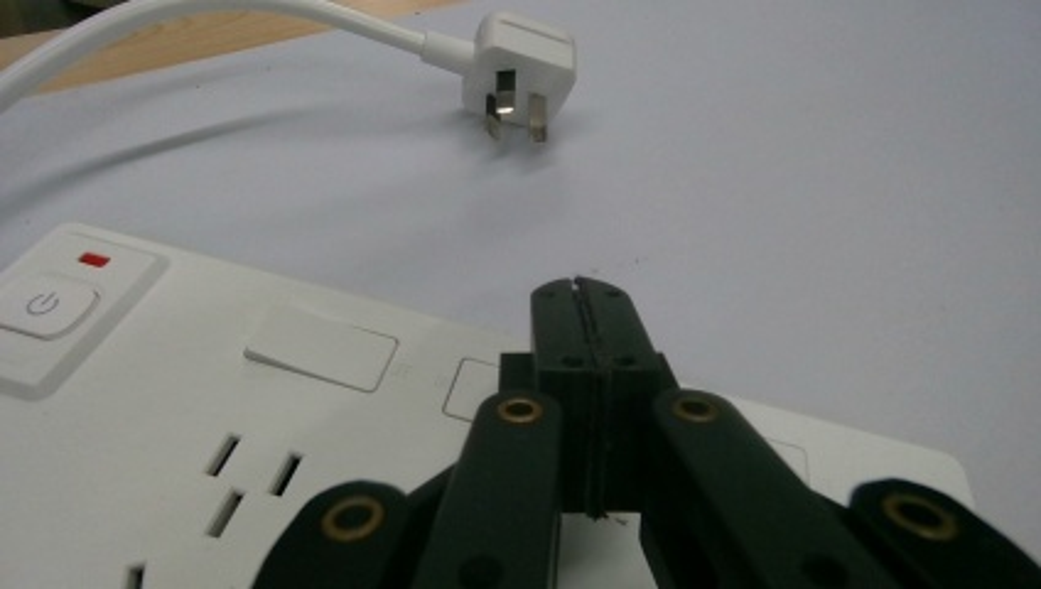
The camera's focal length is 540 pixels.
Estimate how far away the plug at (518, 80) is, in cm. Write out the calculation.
Physical span ~ 3.5 cm
Endpoints: (469, 64), (565, 96)
Span in the image = sqrt((565 - 469)**2 + (96 - 64)**2) = 101 px
Distance = focal length * physical span / span in the image = 540 * 3.5 / 101 = 18.7 cm
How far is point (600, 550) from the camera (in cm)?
7.9
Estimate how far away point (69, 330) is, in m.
0.109
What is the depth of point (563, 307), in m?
0.097
